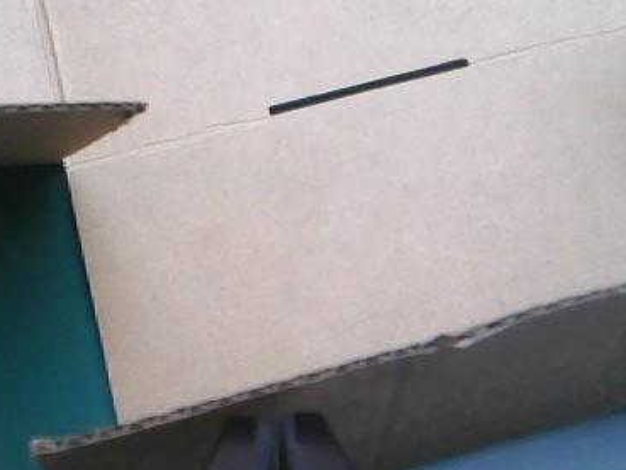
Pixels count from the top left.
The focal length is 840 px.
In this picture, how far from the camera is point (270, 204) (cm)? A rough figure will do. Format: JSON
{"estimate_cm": 24}
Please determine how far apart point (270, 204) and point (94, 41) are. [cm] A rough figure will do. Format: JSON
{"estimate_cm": 7}
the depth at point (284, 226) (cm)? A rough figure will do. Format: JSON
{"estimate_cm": 23}
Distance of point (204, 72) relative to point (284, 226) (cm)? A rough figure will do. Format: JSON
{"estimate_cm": 5}
